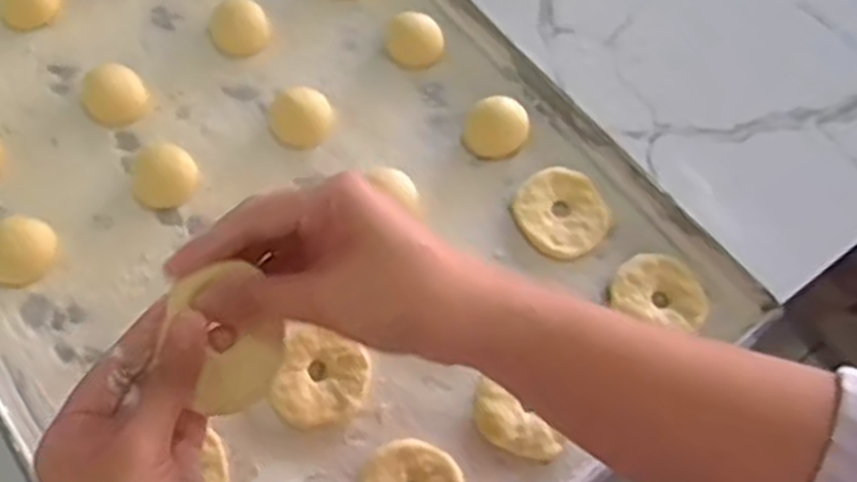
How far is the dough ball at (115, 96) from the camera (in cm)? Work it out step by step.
Endpoints: (80, 97), (151, 97)
True size ≈ 4.8 cm
Apparent size = 151 - 80 = 71 px
Focal length ≈ 870 px
Depth = focal length * true size / apparent size = 870 * 4.8 / 71 = 58.8 cm
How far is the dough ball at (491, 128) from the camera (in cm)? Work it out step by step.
Endpoints: (463, 128), (530, 128)
True size ≈ 4.5 cm
Apparent size = 530 - 463 = 67 px
Depth = focal length * true size / apparent size = 870 * 4.5 / 67 = 58.4 cm
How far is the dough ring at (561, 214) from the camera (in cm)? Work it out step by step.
Endpoints: (534, 173), (588, 255)
True size ≈ 6.3 cm
Apparent size = sqrt((588 - 534)^2 + (255 - 173)^2) = 98 px
Depth = focal length * true size / apparent size = 870 * 6.3 / 98 = 55.9 cm
